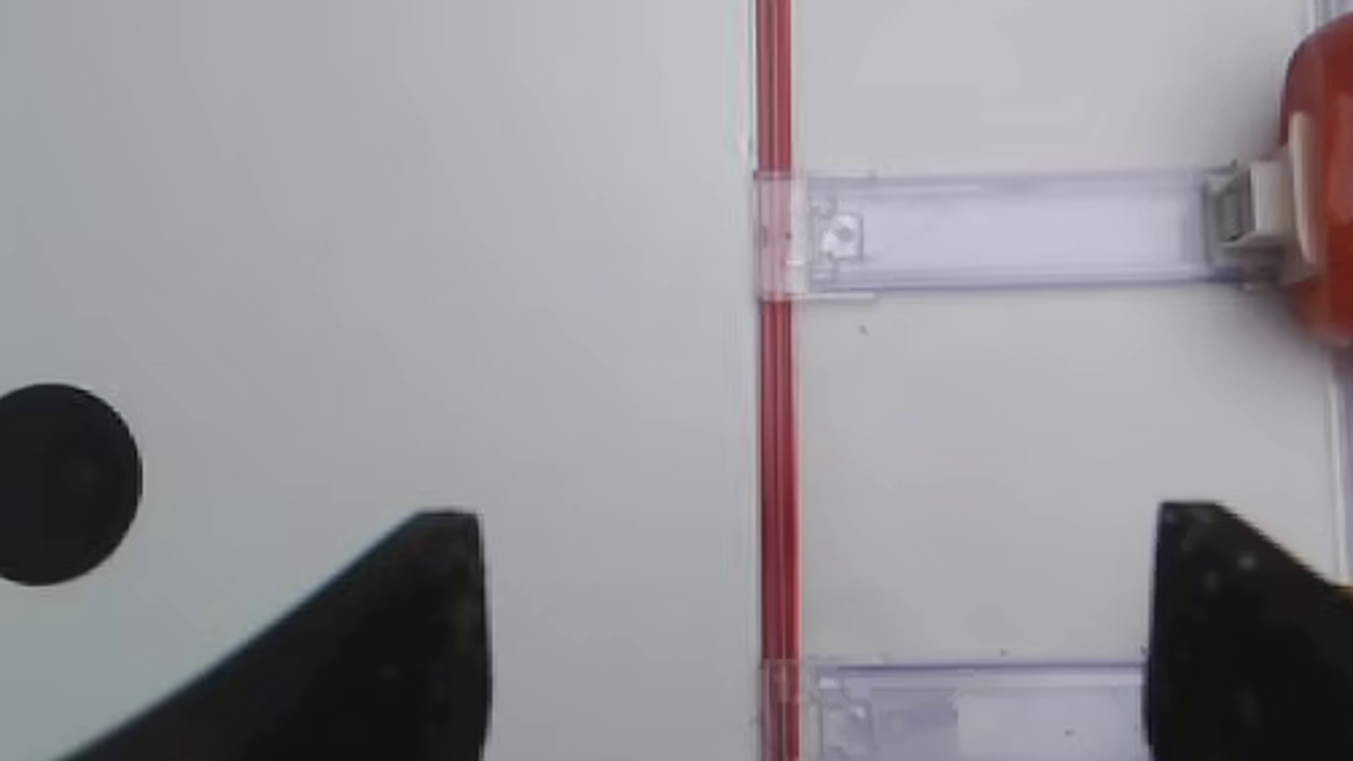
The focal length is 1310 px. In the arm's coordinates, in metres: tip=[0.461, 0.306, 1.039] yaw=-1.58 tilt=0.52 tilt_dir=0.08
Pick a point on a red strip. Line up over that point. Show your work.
Red strip: pixel (781, 498)
Where the gripper would land: (856, 525)
Offset right in the image ≈ -0.022 m
Offset up in the image ≈ 0.008 m
Image right, in the arm's axes = (cos(yaw), sin(yaw)) = (cos(-1.58), sin(-1.58)) = (-0.009, -1.000)
Image up, in the arm's axes = (-sin(yaw), cos(yaw)) = (1.000, -0.009)
Move = offset right · image right + offset up · image up = -0.022 · (-0.009, -1.000) + 0.008 · (1.000, -0.009) = (0.008, 0.022) m
Target = tip + move = (0.461, 0.306) + (0.008, 0.022) = (0.469, 0.328) m
Distance to move = √(0.008² + 0.022²) = 0.023 m
Lined up already (within 0.02 m)? 0.023 ≥ 0.02, so no
